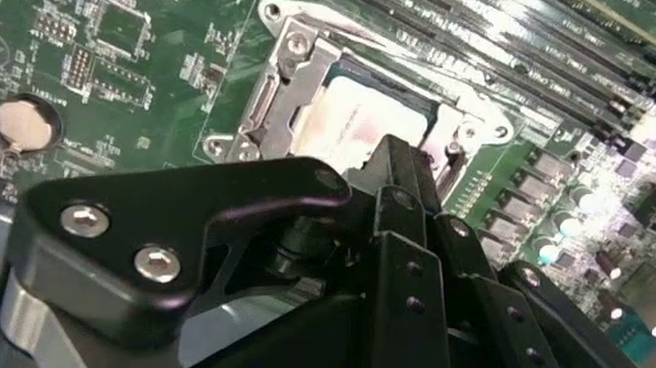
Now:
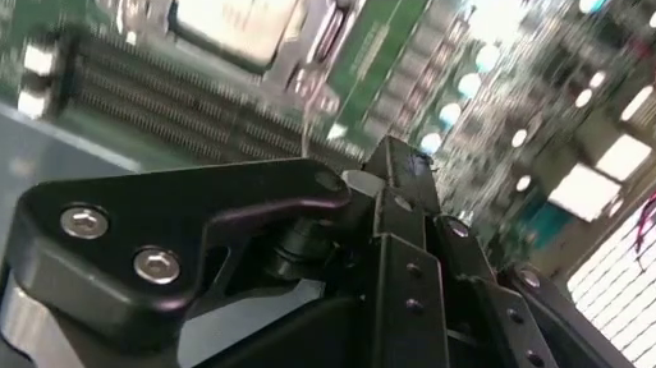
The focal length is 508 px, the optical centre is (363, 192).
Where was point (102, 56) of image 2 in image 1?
hidden
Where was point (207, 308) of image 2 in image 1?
on the gripper
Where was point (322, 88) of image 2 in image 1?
hidden
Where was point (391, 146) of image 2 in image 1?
on the gripper
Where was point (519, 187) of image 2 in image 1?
[613, 315]
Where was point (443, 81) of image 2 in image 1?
[540, 219]
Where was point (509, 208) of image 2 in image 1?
hidden
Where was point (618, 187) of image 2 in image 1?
out of view
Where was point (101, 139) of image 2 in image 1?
hidden
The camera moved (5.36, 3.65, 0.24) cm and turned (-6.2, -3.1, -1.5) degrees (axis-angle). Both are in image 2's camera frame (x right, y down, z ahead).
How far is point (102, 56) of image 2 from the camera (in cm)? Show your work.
In image 1: hidden, so can't triangulate
Depth ~ 20.6 cm
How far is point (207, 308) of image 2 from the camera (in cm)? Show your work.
In image 1: it moves with the camera, so can't triangulate
Depth ~ 9.6 cm
